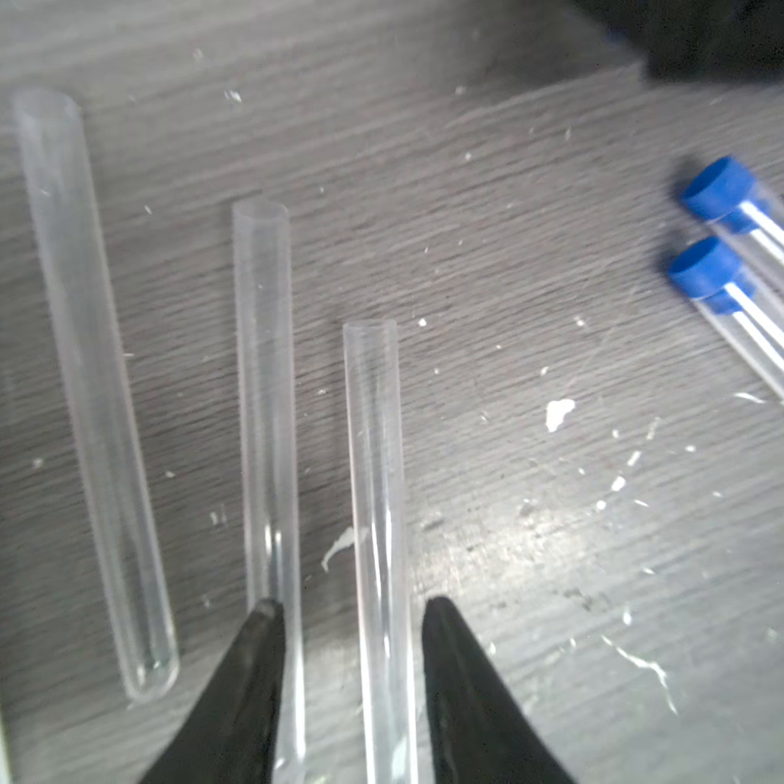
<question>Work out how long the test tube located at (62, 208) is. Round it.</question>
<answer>~6 in</answer>
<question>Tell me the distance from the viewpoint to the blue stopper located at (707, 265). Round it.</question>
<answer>~5 in</answer>
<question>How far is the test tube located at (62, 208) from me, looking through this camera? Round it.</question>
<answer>~5 in</answer>
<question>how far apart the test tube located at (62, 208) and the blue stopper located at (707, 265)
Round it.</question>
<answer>~7 in</answer>
